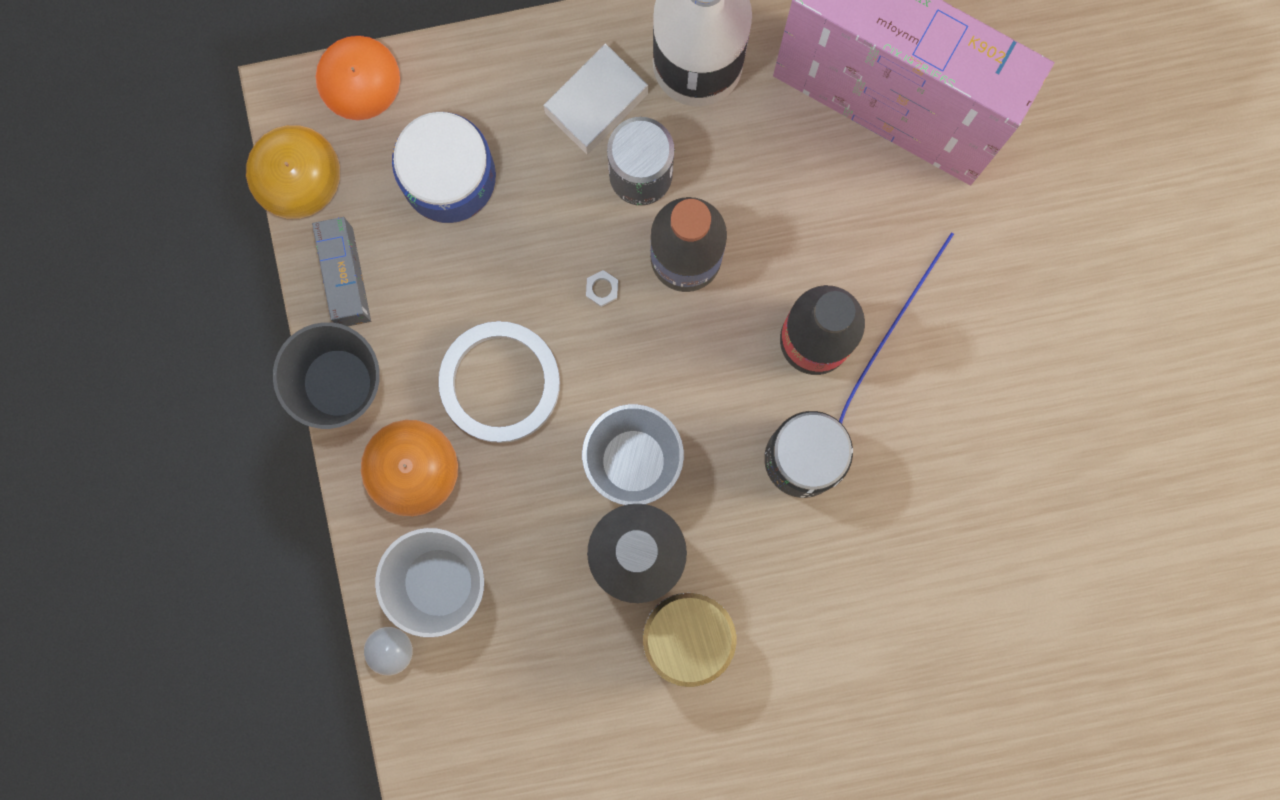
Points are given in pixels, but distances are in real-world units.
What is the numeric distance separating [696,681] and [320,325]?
415 mm

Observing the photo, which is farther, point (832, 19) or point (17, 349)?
point (17, 349)

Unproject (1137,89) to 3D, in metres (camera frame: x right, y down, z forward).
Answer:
(0.418, -0.261, 2.273)

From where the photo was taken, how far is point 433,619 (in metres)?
2.218

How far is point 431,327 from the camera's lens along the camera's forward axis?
88.95 inches

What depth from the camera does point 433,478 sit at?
7.165 ft

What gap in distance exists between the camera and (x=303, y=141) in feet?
7.235

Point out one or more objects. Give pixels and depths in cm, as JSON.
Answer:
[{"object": "box", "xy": [596, 99], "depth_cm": 222.9}, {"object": "bottle", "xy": [637, 553], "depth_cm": 194.5}]

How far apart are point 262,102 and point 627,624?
21.01 inches

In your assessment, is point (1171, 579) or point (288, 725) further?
point (288, 725)

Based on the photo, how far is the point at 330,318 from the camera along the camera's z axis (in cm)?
219.0

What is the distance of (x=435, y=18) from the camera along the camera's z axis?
9.769 feet

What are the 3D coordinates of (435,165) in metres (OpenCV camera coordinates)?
(-0.163, -0.187, 2.163)

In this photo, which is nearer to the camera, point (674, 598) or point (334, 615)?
point (674, 598)

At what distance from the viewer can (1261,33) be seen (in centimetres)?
227.6

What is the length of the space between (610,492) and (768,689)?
0.730 ft

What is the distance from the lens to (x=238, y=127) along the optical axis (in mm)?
2970

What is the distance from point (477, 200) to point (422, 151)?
0.070 meters
